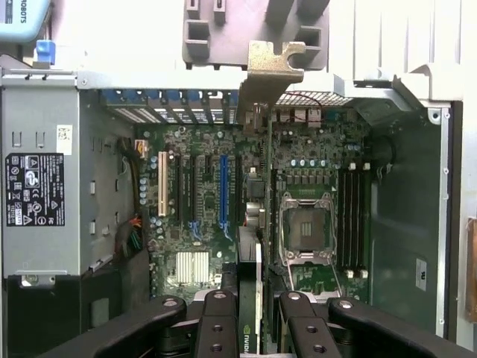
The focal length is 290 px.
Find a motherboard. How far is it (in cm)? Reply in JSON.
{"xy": [204, 186], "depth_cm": 40.4}
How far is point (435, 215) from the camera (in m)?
0.270
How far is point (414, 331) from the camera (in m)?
0.083
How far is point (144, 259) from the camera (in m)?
0.367
